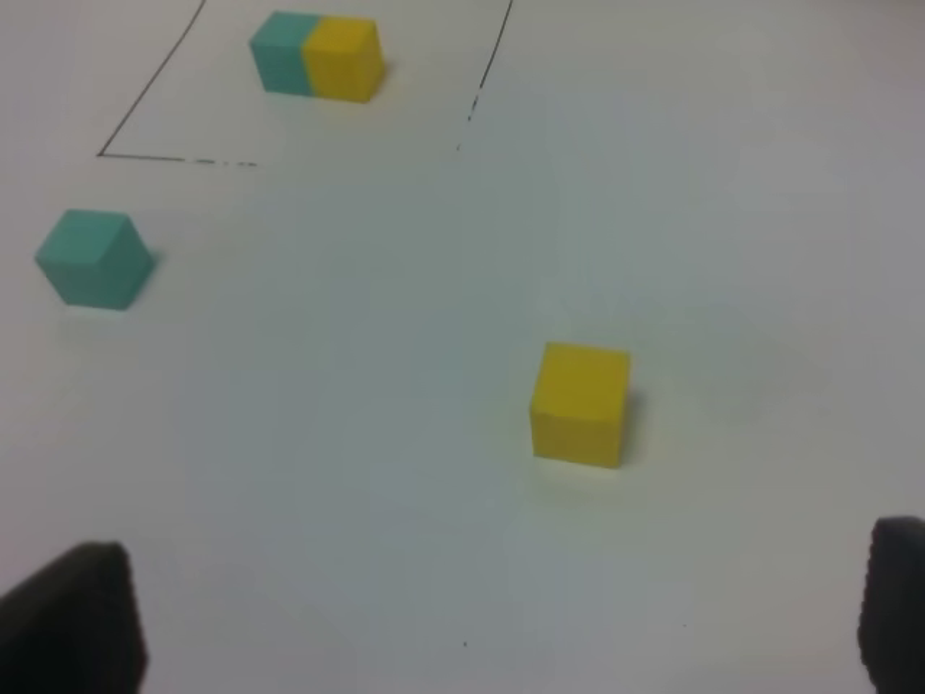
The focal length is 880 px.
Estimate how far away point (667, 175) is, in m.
0.526
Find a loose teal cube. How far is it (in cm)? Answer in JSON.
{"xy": [94, 259], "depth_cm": 47.2}
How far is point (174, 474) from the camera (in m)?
0.427
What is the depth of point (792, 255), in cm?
47.7
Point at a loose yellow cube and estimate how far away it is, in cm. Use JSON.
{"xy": [578, 404], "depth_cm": 38.5}
